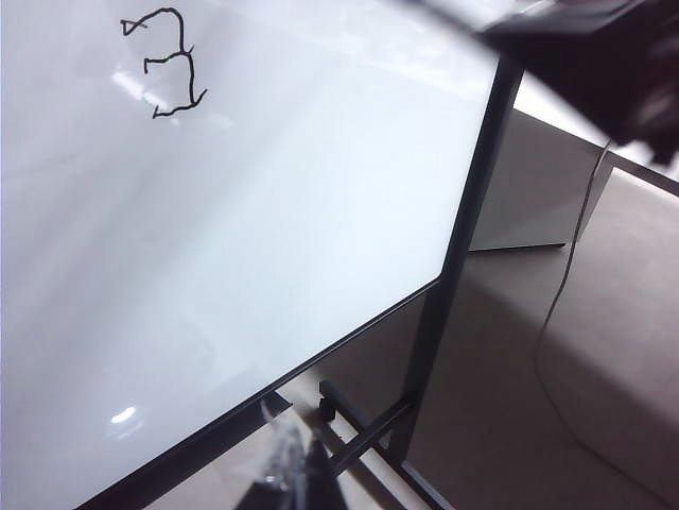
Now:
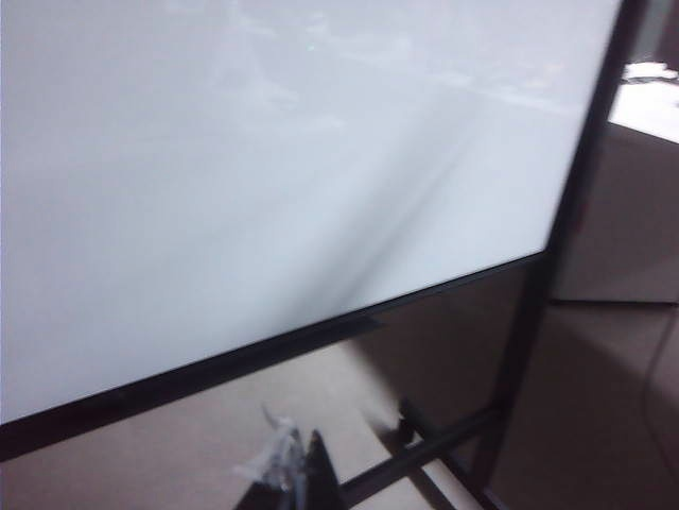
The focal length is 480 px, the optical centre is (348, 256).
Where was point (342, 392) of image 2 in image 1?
hidden
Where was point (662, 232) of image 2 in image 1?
[556, 183]
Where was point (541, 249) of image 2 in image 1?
[441, 271]
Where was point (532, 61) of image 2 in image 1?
[421, 130]
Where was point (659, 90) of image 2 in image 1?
hidden
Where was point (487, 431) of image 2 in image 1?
[403, 418]
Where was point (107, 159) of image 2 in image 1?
out of view
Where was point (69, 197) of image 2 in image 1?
out of view
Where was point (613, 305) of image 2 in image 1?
[513, 251]
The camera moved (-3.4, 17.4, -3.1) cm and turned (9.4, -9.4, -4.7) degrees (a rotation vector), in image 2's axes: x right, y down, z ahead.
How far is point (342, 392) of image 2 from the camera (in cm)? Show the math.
Match in image 1: hidden, so can't triangulate
Depth by eye ~ 142.7 cm
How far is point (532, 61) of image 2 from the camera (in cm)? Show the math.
Match in image 1: (421, 130)
Lens distortion: small
Corrected for the turn = (421, 130) rotated by (-9.4, 9.4, 4.7) degrees = (508, 218)
Disparity in y = 218 - 61 = 157 px
Pixels from centre = 218 - 256 = -38 px
Depth = (focal length * move down - pixels from centre * move ahead) / disparity = (480 * 17.4 - (-38) * (-3.1)) / 157 = (8352 - 117.8) / 157 = 8234.2 / 157 = 52.4 cm
